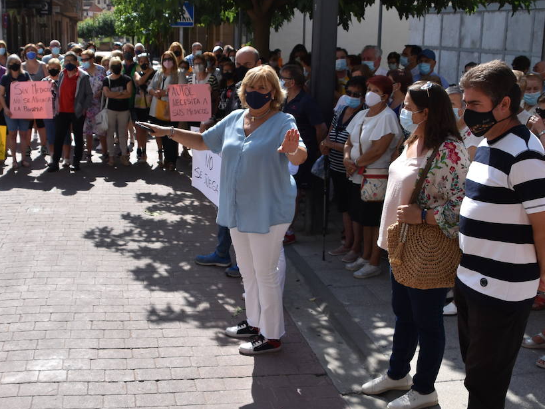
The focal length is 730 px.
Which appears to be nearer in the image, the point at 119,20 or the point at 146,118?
the point at 146,118

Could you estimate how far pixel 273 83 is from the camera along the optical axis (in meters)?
5.13

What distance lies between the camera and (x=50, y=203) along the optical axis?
10089mm

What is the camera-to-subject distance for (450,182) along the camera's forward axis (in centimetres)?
419

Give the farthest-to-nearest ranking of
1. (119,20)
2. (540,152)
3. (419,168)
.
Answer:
1. (119,20)
2. (419,168)
3. (540,152)

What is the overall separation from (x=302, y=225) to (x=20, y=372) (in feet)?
15.5

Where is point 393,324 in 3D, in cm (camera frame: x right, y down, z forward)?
(98, 97, 608)

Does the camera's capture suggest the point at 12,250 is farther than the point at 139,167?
No

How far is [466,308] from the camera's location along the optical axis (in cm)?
390

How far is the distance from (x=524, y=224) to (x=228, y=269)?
4.21m

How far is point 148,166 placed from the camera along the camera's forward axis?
1305 cm

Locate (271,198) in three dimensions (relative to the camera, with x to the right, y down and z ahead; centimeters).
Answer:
(-1, -4, 510)

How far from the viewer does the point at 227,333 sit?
581 cm

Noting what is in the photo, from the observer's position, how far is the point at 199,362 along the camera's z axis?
17.4ft

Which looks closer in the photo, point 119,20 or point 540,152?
point 540,152

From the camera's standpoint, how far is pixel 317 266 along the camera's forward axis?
754 cm

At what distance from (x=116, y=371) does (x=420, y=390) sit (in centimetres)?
205

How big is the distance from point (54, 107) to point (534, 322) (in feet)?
28.8

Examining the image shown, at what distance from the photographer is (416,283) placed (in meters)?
4.24

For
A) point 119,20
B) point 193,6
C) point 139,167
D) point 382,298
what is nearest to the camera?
point 382,298

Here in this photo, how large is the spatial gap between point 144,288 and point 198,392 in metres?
2.18

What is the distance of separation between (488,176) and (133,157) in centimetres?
1085

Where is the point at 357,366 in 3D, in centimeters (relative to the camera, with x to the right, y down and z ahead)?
(61, 117, 537)
